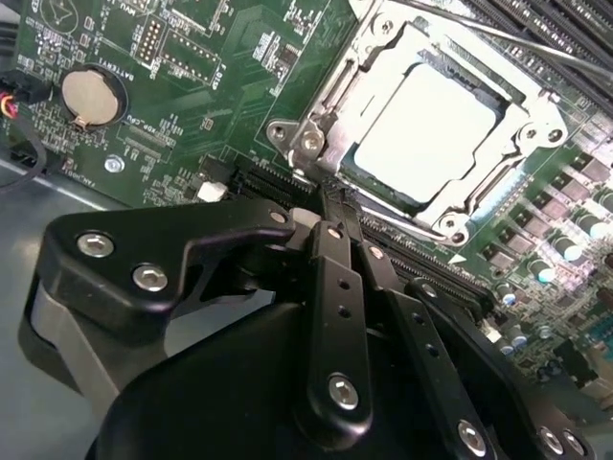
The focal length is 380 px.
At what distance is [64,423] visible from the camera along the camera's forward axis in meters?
0.240

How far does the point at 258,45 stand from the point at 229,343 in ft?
0.349

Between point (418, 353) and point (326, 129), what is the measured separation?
91mm

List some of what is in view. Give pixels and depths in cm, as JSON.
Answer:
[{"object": "cpu cover", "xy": [522, 134], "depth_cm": 14.2}, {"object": "seated cpu", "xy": [426, 129], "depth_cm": 14.0}, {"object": "green motherboard", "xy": [192, 86], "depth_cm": 14.1}]

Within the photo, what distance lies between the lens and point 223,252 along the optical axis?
0.095 metres

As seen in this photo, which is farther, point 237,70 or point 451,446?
point 237,70

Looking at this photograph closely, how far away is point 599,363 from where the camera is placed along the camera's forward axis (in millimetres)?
199

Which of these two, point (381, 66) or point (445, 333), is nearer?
point (445, 333)

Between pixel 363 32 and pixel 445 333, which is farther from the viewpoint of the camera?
pixel 363 32

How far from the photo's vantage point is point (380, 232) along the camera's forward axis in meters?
0.172

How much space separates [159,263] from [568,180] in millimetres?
159

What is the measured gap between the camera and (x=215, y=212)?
0.098 meters

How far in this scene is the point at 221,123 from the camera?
14.8cm

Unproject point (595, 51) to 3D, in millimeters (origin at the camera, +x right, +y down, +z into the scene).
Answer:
(102, -62, 132)

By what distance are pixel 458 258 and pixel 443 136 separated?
0.212ft

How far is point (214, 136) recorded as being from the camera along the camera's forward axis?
150 mm

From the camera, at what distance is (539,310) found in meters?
0.196

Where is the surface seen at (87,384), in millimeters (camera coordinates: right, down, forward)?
(-38, 27, 66)
